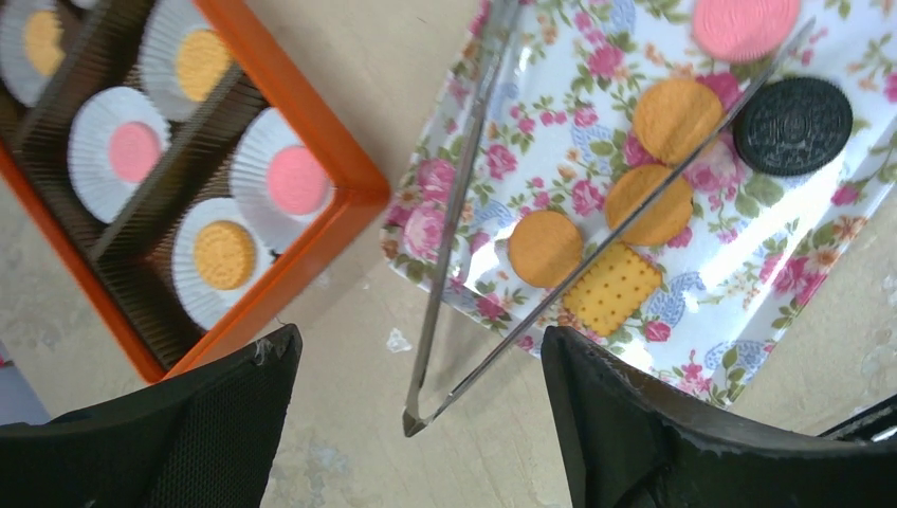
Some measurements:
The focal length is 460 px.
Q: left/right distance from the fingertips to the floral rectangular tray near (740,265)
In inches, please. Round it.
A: Should be 6 inches to the right.
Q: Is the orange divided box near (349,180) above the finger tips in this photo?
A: Yes.
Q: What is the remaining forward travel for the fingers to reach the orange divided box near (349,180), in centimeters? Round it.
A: 11 centimeters ahead.
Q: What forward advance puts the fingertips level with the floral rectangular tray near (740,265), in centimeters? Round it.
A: That'd be 7 centimeters.
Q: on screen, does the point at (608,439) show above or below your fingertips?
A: The point at (608,439) appears below the fingertips in the frame.
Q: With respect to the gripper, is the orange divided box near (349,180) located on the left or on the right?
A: It's left for the orange divided box near (349,180).
